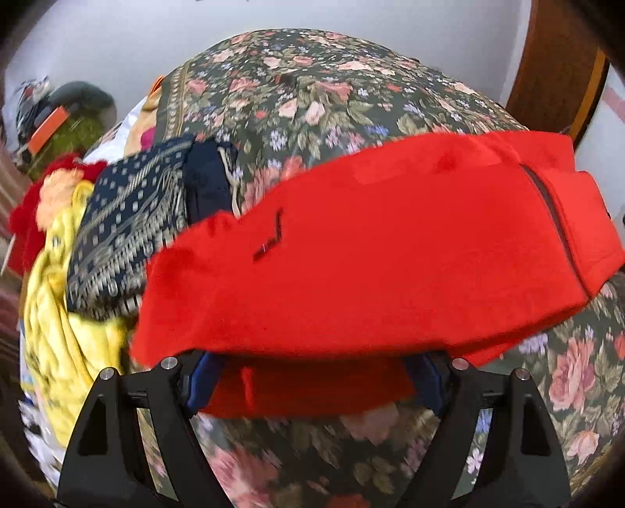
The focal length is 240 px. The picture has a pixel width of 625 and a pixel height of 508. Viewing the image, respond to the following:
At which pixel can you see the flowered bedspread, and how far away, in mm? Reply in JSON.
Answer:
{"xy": [312, 86], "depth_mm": 246}

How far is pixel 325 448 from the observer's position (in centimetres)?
11.1

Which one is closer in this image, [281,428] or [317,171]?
[281,428]

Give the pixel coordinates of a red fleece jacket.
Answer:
(371, 254)

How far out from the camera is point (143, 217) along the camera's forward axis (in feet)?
0.740

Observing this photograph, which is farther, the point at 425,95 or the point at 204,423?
the point at 425,95

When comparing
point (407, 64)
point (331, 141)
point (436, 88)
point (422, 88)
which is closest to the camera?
point (331, 141)

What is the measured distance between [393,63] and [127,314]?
69.4 centimetres

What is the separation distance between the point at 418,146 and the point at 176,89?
516 mm

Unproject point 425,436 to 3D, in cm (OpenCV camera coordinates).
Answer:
(6.8, 11.3, 10.2)

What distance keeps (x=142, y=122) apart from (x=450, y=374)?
2.050 ft

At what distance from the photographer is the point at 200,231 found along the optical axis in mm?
184

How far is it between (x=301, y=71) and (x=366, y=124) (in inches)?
8.19

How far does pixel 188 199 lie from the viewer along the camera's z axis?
23.7cm

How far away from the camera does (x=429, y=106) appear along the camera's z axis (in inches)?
10.06

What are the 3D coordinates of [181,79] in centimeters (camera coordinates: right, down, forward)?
(-30.9, -40.1, 38.8)

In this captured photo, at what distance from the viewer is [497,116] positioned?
0.310 meters

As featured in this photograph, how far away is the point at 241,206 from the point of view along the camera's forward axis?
26.0 cm

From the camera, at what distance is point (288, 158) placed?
0.723ft
